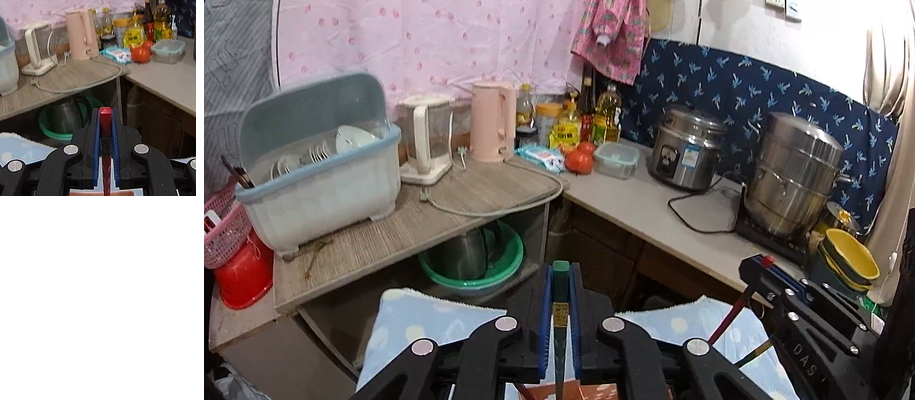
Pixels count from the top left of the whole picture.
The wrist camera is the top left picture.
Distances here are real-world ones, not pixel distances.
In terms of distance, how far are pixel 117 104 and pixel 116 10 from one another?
59.7cm

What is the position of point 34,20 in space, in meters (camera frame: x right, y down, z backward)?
(-0.322, -0.373, -0.803)

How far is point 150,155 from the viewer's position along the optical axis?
7.2cm

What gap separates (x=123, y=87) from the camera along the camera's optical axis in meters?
0.933

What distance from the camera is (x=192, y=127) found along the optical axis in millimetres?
628

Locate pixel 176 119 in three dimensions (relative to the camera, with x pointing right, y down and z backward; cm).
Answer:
(33.8, 10.3, -73.7)

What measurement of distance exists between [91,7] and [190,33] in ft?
2.240

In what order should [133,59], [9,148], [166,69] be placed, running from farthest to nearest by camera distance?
1. [133,59]
2. [166,69]
3. [9,148]

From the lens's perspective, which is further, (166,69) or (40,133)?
(40,133)

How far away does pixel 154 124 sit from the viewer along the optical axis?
0.913m

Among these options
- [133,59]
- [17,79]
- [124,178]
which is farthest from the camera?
[133,59]

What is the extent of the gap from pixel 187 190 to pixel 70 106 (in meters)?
0.786

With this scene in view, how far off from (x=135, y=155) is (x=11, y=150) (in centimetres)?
49.6

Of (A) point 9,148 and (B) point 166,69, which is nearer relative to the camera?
(A) point 9,148

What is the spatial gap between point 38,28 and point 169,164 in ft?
2.584

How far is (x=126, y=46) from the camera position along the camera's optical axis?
92.2 centimetres

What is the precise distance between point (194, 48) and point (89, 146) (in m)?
0.821

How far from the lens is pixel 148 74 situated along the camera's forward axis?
72.5cm

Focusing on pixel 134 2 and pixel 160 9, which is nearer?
pixel 160 9

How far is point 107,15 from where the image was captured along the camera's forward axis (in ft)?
3.259

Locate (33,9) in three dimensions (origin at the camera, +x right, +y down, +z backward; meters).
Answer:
(-0.324, -0.425, -0.778)

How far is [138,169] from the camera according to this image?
0.070m

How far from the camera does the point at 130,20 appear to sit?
2.989 feet
